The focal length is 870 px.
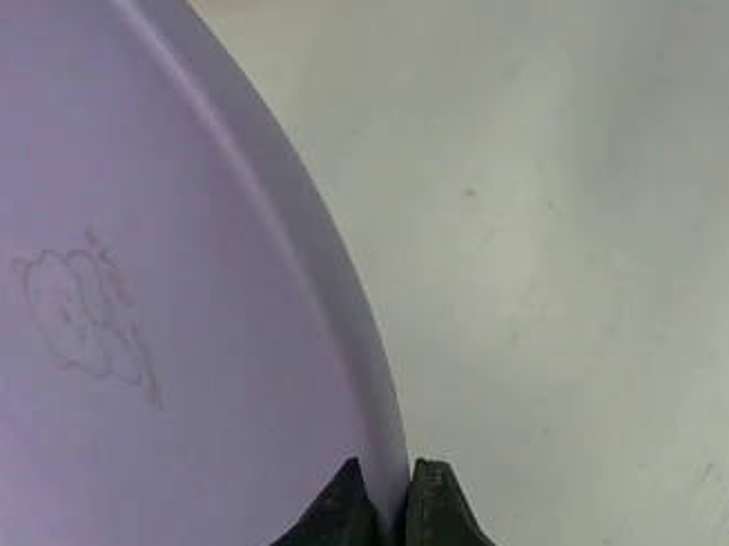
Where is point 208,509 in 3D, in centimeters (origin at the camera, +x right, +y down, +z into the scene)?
(-3.2, 4.9, 17.8)

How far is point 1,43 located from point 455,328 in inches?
10.92

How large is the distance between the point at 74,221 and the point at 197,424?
1.76 inches

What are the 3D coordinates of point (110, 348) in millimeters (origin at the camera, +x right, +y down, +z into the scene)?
(-51, 16, 180)

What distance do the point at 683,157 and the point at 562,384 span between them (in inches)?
4.74

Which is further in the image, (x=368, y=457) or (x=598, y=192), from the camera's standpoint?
(x=598, y=192)

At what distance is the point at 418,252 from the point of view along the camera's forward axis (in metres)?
0.416

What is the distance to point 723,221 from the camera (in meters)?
0.397

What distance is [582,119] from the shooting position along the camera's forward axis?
0.417 metres

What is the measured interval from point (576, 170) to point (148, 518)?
0.285 metres

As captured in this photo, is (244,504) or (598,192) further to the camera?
(598,192)

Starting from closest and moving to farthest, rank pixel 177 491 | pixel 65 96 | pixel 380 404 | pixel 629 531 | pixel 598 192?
pixel 380 404 → pixel 65 96 → pixel 177 491 → pixel 629 531 → pixel 598 192

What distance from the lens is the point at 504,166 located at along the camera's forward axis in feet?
1.371

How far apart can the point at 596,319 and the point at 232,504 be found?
261 mm

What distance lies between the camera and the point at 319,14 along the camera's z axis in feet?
1.469

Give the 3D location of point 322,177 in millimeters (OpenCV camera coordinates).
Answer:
(-20, -45, 432)

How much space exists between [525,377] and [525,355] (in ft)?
0.034

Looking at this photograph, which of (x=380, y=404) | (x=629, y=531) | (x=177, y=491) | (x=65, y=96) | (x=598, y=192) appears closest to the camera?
(x=380, y=404)

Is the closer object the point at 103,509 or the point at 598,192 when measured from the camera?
the point at 103,509

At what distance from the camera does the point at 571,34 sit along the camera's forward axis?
0.426 m

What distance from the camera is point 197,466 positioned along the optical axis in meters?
0.175

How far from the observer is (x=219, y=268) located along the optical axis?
0.151 meters

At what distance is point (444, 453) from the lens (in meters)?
0.394
